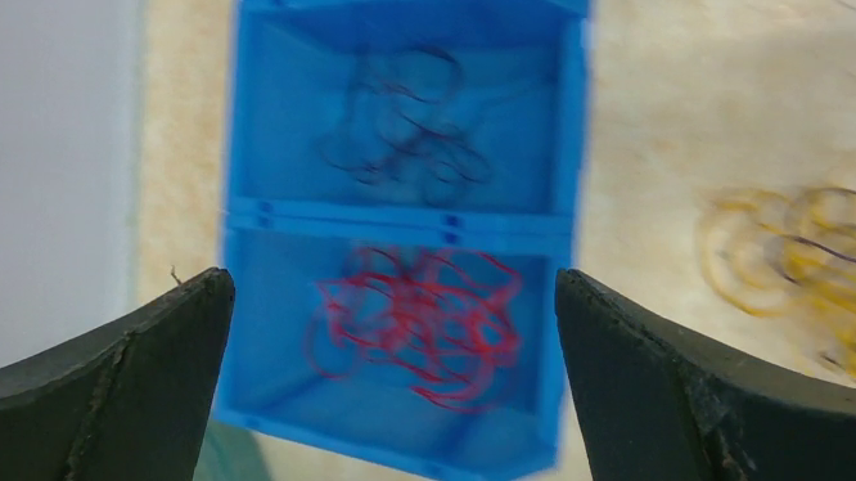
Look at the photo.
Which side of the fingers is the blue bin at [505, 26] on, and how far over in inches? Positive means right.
3.1
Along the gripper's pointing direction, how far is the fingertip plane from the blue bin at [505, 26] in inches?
10.4
